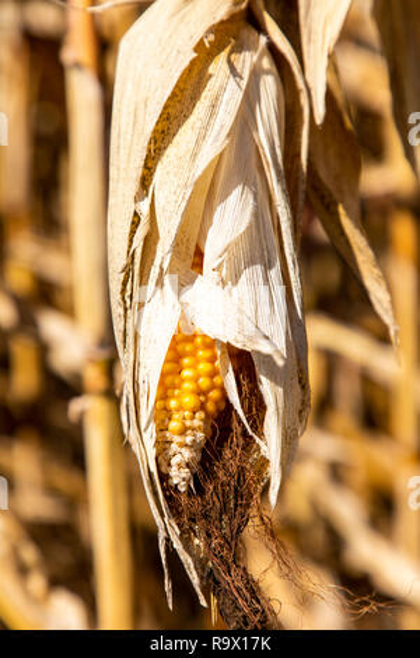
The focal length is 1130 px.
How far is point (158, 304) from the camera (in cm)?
52.0
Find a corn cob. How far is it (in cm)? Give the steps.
Pixel: (188, 402)
Edge pixels: (177, 486), (202, 256)
Size in pixels = sqrt((202 - 177)**2 + (486 - 256)**2) = 231 px
Physical size ~ 10.6 cm
Distance = focal length * physical size / size in pixels = 1130 * 10.6 / 231 = 51.9 cm
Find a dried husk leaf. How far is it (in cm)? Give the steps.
Pixel: (345, 200)
Edge pixels: (331, 77), (392, 340)
Size in pixels = sqrt((392 - 331)**2 + (340 - 77)**2) = 270 px
Physical size ~ 14.1 cm
Distance = focal length * physical size / size in pixels = 1130 * 14.1 / 270 = 59.0 cm
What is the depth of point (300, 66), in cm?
55.4
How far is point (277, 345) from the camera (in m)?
0.514
